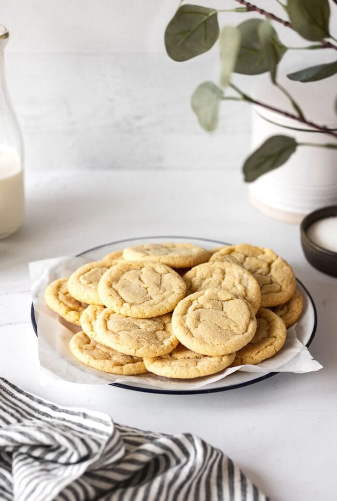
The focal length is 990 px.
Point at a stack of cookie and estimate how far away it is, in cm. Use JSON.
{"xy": [178, 307], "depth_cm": 93.6}
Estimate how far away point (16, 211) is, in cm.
115.2
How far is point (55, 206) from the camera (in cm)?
125.2
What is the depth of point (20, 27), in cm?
120.0
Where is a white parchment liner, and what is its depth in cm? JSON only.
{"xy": [83, 373], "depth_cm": 90.9}
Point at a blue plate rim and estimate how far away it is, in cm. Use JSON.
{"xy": [188, 390], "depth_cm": 88.9}
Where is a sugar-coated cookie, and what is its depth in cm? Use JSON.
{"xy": [186, 363], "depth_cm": 90.5}
